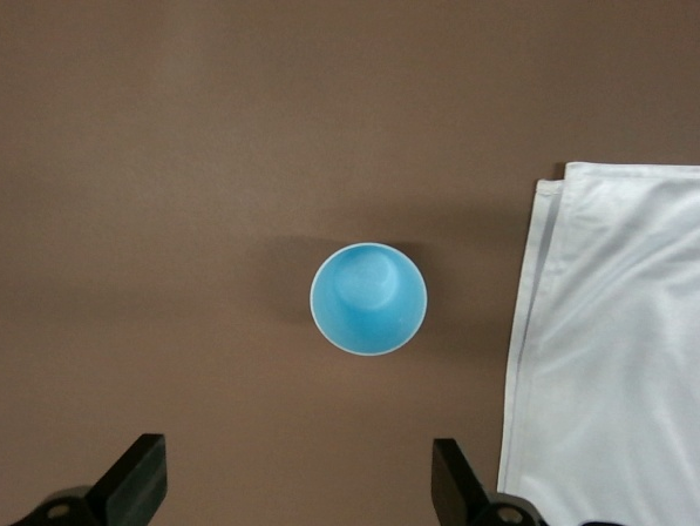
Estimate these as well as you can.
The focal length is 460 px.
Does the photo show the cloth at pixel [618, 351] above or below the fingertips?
Above
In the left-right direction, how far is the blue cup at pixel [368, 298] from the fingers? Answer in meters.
Right 0.04 m
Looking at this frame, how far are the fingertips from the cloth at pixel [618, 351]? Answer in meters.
Approximately 0.33 m
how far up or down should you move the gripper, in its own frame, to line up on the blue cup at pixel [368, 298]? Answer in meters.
Up 0.03 m
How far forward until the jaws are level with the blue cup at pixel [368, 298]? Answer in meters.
Approximately 0.22 m
